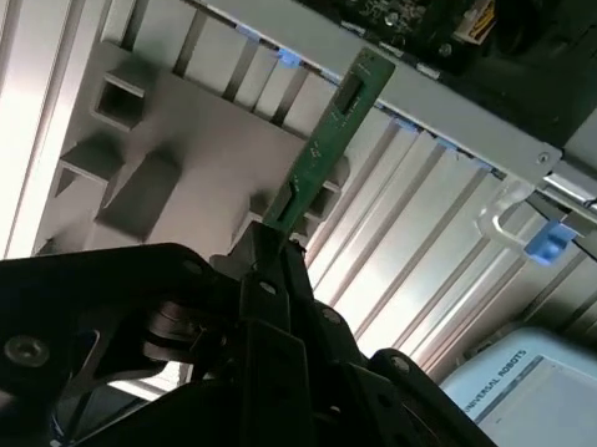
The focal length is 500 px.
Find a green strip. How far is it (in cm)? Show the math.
Location: (362, 85)
Edges: (274, 229), (380, 56)
Apparent span = √((380 − 274)² + (229 − 56)²) = 203 px
True span ≈ 6.3 cm
Distance from the camera = focal length × true span / apparent span = 500 × 6.3 / 203 = 15.5 cm
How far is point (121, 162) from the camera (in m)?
0.380
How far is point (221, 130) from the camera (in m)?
0.366
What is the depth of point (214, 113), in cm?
36.0
